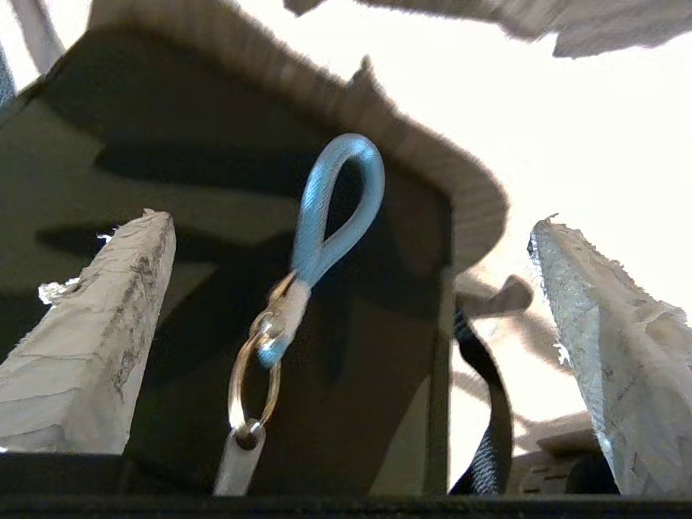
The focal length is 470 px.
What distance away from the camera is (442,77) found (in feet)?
0.645

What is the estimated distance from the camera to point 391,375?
0.602ft

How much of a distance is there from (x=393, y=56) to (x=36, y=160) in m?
0.142

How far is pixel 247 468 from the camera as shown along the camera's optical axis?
136 mm

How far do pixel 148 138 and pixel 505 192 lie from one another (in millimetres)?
167

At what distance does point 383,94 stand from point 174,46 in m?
0.094

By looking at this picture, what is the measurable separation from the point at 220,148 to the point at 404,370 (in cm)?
11.6

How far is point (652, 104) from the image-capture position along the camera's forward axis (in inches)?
7.48

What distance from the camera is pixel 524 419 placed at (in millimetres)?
418

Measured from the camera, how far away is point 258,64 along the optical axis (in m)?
0.205

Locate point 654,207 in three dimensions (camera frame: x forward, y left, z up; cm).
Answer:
(22.6, -14.4, 2.4)

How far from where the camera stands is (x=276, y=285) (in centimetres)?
16.8

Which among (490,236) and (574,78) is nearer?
(574,78)

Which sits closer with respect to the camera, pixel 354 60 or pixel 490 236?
pixel 354 60

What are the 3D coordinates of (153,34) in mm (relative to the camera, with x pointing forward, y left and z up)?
(199, 85, 99)

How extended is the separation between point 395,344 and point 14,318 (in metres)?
0.134

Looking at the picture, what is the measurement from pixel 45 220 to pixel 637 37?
21.6cm

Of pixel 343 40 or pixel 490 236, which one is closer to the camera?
pixel 343 40

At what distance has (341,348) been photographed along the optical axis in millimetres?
177

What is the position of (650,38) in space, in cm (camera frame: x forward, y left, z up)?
(17.1, -10.8, 7.9)

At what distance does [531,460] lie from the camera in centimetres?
46.9
